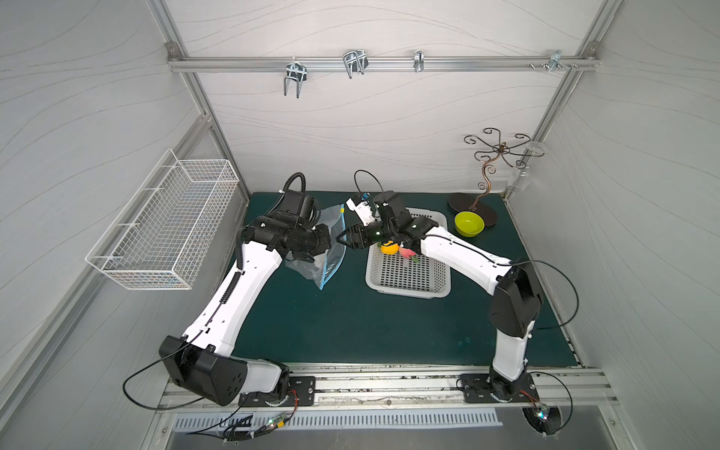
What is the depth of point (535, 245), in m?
1.08
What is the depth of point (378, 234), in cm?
71.0
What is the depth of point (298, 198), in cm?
56.9
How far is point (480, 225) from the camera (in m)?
1.09
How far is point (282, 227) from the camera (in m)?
0.50
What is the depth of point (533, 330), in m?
0.56
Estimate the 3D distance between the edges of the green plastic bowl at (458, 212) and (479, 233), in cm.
11.7
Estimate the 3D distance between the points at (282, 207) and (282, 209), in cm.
0.7
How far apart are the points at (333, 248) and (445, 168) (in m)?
0.63
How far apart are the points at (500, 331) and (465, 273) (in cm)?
12.7
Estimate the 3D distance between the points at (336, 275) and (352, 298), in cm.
18.4
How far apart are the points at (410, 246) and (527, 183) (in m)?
0.64
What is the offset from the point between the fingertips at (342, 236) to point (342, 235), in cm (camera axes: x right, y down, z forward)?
0.4, -0.7, -4.7
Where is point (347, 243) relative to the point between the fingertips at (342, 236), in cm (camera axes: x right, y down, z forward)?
1.9, 1.5, -5.3
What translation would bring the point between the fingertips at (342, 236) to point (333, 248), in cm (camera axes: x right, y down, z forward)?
-3.0, 3.8, 4.9
